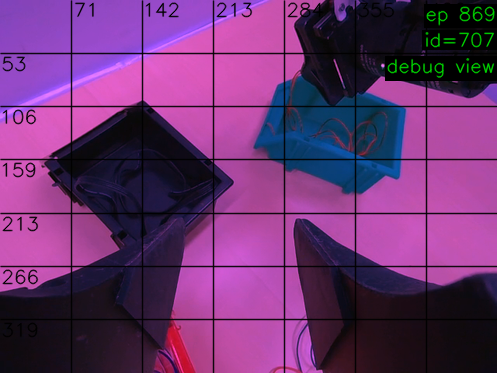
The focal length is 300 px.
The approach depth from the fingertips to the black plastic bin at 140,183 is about 163 millimeters.
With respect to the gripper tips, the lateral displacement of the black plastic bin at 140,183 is 130 millimeters to the left.
